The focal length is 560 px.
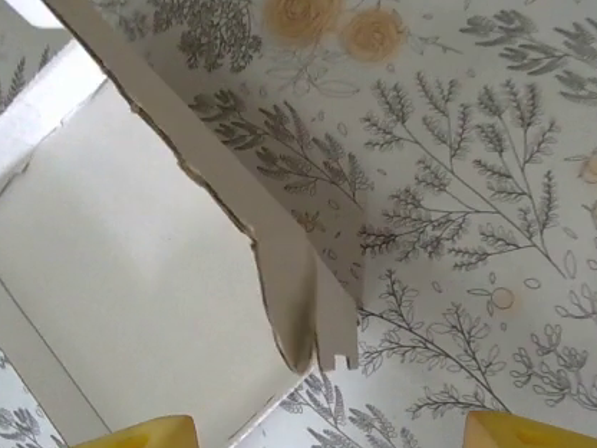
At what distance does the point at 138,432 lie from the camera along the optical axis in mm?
85

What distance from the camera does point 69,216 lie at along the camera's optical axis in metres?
0.30

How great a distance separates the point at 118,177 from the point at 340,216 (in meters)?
0.12

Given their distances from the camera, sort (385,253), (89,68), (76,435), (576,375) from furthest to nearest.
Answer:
(89,68) > (76,435) > (385,253) > (576,375)

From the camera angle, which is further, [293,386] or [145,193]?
[145,193]

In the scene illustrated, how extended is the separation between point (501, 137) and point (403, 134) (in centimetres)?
4.4

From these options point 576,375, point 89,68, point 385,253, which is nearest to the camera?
point 576,375

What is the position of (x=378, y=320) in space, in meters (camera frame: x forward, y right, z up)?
(0.251, 0.036, -0.043)

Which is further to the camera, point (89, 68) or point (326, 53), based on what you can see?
point (89, 68)

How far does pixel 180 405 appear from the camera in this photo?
27.6 cm

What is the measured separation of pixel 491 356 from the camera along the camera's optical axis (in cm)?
23.3

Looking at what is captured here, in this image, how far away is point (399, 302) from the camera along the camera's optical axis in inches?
9.81

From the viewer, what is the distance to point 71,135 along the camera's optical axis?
31.3 centimetres

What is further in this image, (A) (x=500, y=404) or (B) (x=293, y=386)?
(B) (x=293, y=386)

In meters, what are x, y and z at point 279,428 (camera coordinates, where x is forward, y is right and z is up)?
(0.259, -0.009, -0.094)

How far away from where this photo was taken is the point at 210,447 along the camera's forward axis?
0.872ft

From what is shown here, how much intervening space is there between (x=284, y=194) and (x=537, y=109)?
122 millimetres

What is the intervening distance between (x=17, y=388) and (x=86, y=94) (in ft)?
0.54

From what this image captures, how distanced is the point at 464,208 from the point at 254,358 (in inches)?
4.69

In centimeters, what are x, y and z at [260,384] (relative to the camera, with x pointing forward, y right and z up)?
(26.4, -1.8, -7.5)

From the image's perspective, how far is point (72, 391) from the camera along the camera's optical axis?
0.948ft

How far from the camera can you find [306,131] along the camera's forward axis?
0.906 ft

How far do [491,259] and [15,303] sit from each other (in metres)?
0.25
